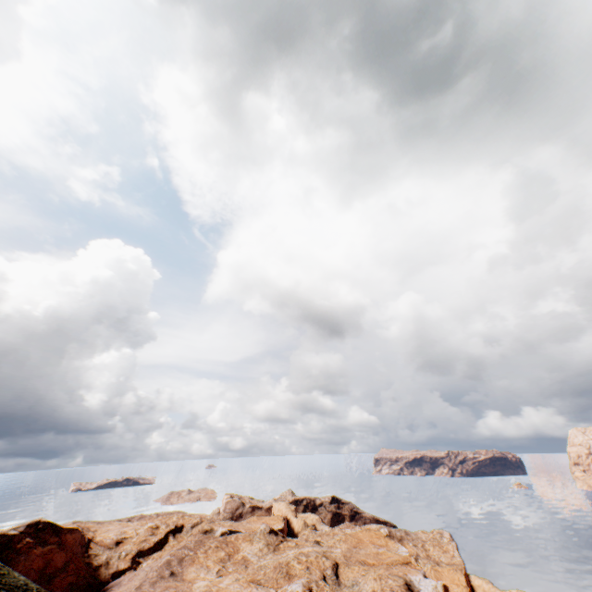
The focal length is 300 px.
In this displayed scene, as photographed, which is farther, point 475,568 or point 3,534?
point 475,568

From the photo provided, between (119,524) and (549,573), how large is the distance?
91360mm

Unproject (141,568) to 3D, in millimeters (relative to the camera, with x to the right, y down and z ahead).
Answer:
(-24048, 42536, 46219)

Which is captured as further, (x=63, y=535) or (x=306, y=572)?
(x=63, y=535)

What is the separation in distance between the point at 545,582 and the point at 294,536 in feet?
167

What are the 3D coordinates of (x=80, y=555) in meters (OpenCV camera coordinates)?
(-32.33, 39.01, 44.50)

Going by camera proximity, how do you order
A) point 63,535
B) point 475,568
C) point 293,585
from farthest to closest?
point 475,568 > point 63,535 > point 293,585

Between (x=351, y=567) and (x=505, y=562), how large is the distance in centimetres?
5581

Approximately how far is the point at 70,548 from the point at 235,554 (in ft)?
75.8

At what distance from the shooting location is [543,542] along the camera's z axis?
255ft

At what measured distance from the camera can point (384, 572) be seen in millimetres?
34625

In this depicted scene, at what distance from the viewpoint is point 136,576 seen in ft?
138

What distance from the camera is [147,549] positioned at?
52.2m

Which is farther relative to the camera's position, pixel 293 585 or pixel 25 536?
pixel 25 536

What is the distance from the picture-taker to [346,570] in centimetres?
3703

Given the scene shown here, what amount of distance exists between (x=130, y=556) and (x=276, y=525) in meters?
31.1

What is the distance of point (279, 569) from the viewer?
120ft

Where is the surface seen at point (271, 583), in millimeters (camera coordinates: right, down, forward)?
(-2927, 34294, 35344)

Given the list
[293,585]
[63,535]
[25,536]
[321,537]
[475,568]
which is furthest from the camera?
[475,568]

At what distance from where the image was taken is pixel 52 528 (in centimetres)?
3966

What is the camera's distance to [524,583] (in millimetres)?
57438

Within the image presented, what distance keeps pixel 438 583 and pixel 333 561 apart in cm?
1279

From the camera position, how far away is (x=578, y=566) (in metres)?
63.8
